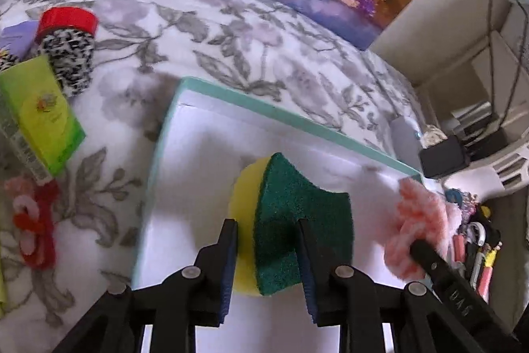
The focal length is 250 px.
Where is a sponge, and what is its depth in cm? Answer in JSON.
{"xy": [273, 196], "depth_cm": 12.1}
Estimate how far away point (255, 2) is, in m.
0.288
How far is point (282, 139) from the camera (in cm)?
20.9
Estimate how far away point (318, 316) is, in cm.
6.5
